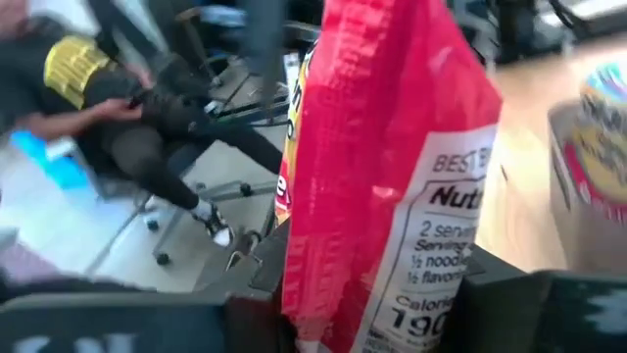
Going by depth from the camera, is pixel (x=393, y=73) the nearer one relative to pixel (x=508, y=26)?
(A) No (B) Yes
(B) Yes
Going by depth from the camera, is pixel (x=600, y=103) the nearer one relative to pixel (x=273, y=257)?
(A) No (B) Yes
(A) No
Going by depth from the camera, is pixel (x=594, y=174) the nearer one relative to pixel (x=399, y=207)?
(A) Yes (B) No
(B) No
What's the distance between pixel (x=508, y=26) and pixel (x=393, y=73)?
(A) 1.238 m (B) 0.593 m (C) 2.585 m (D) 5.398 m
(B) 0.593 m
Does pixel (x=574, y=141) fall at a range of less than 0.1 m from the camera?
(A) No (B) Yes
(A) No
